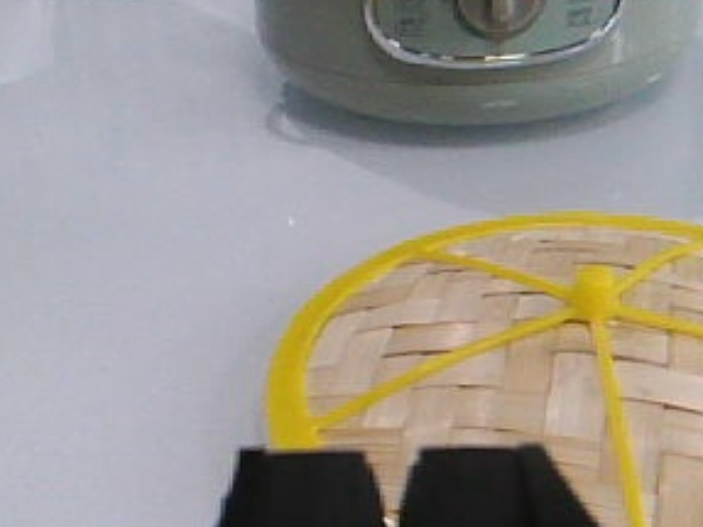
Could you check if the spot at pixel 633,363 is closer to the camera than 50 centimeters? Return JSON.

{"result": true}

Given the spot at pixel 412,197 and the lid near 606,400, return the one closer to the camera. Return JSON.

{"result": "lid near 606,400"}

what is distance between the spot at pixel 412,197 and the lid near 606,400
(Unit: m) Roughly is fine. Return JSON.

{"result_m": 0.22}

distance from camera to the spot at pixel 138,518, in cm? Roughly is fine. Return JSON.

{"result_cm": 38}

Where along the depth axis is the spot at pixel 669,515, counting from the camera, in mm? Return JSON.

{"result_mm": 328}

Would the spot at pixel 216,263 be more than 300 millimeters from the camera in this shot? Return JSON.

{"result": true}

